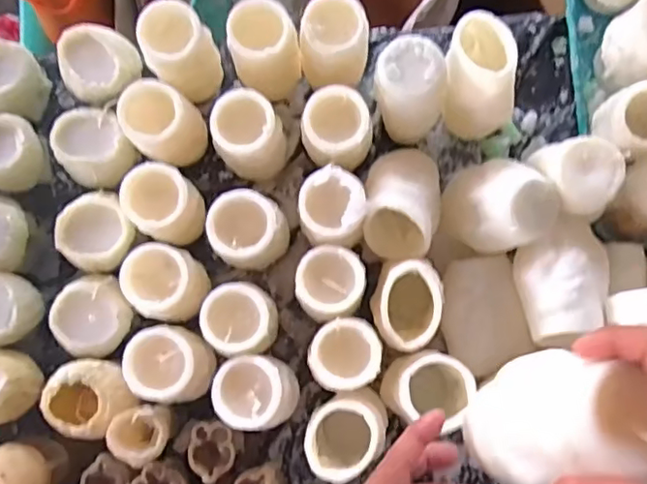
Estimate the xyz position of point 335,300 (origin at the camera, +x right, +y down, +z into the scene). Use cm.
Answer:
(1.0, 5.1, 50.1)

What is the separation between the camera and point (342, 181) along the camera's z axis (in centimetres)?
51.3

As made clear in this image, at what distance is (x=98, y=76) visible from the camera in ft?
1.896

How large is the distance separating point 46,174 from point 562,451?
0.555 metres

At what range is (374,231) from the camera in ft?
1.827

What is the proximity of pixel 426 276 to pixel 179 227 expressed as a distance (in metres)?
0.249

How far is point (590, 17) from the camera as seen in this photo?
2.059ft

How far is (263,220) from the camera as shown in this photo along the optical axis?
0.509 metres

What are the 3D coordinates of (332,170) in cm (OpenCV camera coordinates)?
(0.8, -6.2, 51.2)

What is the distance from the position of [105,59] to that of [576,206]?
1.556ft

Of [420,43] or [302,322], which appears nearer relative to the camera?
[420,43]

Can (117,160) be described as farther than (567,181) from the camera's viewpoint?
Yes

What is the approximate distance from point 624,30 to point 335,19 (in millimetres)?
277

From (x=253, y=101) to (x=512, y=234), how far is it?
25.9 cm

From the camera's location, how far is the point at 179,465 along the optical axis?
54.3 cm

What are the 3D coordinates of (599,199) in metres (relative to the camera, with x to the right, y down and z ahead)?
(0.243, -0.037, 0.509)

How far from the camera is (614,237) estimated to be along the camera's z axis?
58.2 cm

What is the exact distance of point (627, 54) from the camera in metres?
0.556

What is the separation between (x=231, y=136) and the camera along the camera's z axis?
1.702 ft

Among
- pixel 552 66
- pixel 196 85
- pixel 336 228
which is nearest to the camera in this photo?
pixel 336 228

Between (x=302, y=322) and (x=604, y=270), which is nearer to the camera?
(x=604, y=270)

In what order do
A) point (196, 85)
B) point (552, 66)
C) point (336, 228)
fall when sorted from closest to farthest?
point (336, 228) → point (196, 85) → point (552, 66)

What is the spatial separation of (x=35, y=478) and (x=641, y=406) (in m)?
0.484
